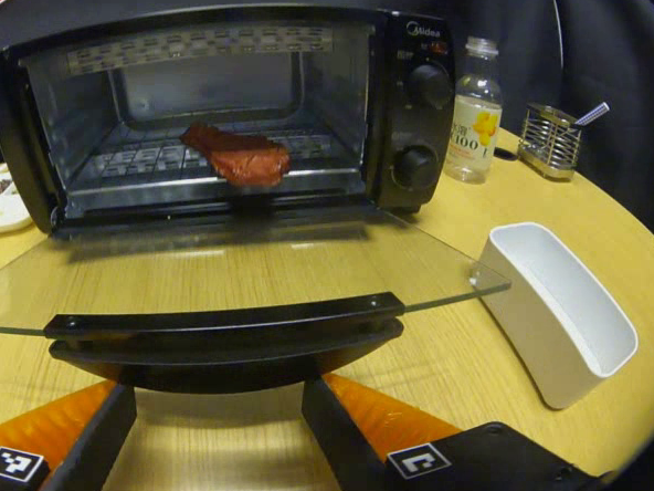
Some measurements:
### The surface at 158,34 or the bottle, which one's closer? Write 'can't see it' for anything that's not in the picture.
surface at 158,34

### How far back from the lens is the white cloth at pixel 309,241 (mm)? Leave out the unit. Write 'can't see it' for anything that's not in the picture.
can't see it

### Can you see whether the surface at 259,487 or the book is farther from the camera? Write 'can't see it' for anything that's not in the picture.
can't see it

